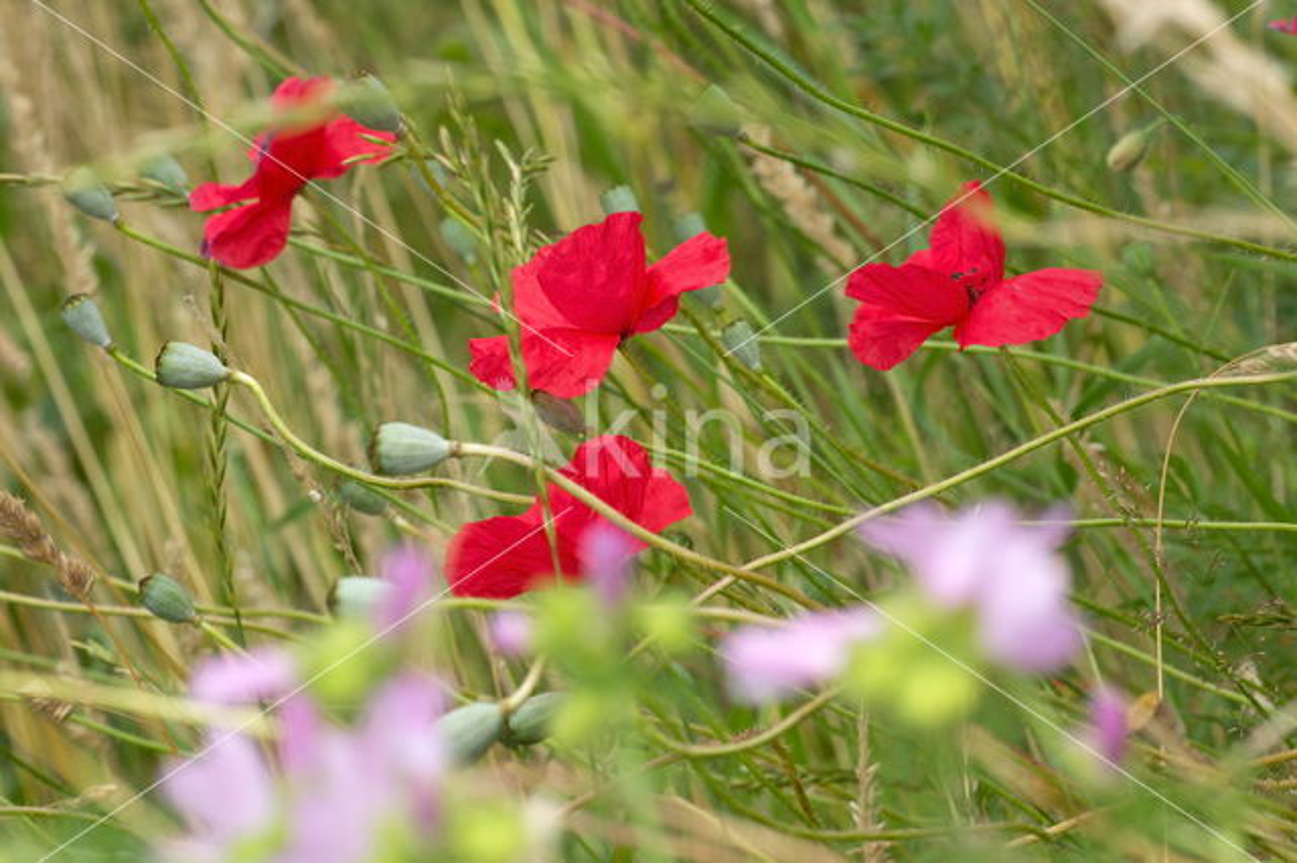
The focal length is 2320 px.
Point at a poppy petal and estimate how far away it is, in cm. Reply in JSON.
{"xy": [1030, 306], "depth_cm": 55.1}
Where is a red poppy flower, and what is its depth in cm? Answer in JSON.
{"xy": [961, 290], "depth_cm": 56.6}
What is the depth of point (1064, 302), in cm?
55.1
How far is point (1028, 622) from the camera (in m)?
0.29
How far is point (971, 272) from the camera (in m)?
0.57
